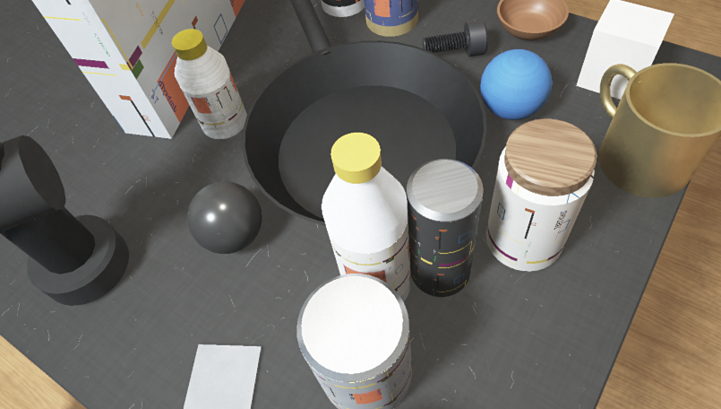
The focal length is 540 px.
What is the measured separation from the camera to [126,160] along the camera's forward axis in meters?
0.595

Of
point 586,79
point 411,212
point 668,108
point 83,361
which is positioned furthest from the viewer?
point 586,79

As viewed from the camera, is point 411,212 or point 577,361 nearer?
point 411,212

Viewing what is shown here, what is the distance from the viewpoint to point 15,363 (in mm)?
1483

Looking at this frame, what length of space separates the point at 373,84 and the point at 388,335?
0.348 metres

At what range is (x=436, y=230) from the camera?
14.72 inches

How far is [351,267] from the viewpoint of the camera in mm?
402

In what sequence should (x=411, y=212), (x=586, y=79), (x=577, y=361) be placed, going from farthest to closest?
(x=586, y=79) → (x=577, y=361) → (x=411, y=212)

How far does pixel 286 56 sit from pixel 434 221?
1.254 feet

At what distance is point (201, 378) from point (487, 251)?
0.271m

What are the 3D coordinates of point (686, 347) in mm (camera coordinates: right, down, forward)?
(806, 353, 1327)

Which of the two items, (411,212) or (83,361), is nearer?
(411,212)

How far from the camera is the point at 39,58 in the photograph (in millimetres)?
707

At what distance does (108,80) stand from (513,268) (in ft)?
1.417

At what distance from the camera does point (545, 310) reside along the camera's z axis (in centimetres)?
45.5

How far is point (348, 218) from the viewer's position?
35.4cm

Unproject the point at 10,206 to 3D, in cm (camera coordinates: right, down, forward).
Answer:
(-25.3, 0.2, 39.3)

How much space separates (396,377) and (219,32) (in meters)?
0.497

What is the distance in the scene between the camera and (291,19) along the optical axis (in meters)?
0.701

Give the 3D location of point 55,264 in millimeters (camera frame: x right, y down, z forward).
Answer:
(-263, 51, 468)

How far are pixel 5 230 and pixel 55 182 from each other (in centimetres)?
5.1

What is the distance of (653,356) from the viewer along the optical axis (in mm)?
1324

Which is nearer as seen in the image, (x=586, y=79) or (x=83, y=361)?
(x=83, y=361)
